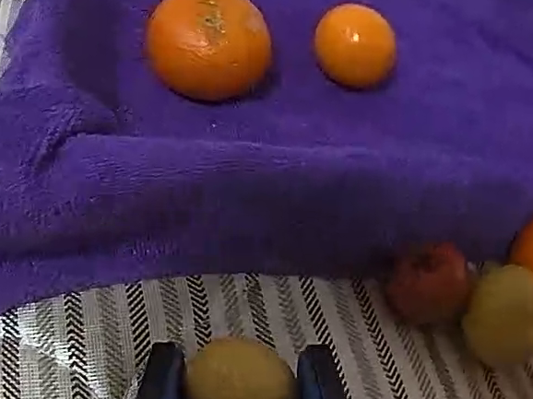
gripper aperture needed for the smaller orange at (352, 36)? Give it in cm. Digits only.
3.1
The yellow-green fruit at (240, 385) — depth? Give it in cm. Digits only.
10.6
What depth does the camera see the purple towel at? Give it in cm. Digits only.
11.1
